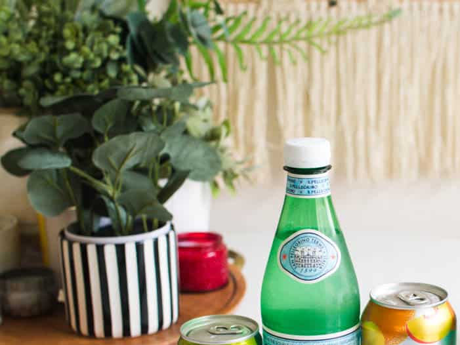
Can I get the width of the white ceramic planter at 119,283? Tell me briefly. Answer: Something like 99 millimetres.
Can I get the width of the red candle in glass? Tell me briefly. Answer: Something like 59 millimetres.
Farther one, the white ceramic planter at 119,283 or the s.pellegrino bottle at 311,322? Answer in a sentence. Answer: The white ceramic planter lies farther out.
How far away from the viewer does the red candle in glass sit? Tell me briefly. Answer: Somewhere near 1220 millimetres.
